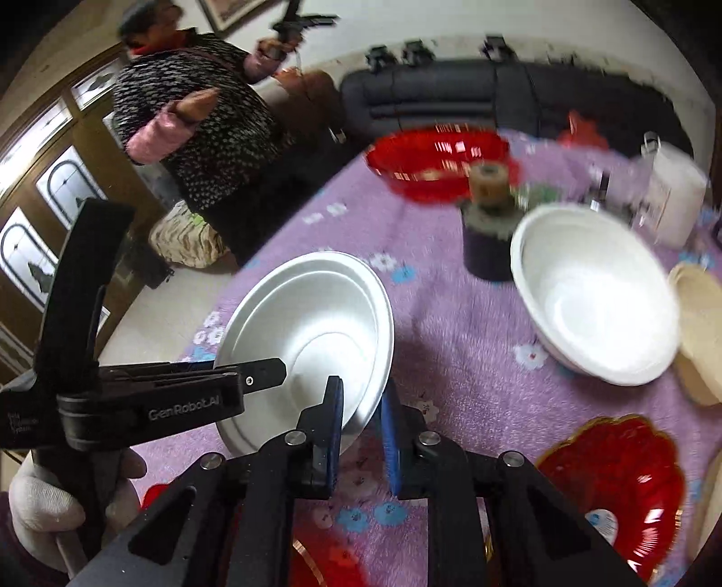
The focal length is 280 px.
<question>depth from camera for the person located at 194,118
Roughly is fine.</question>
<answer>About 44 centimetres</answer>
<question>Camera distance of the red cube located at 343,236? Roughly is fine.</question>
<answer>This photo doesn't show any red cube.</answer>
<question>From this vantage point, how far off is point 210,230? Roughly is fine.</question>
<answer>About 138 centimetres</answer>
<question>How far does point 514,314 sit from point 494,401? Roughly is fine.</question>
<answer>About 7 centimetres</answer>
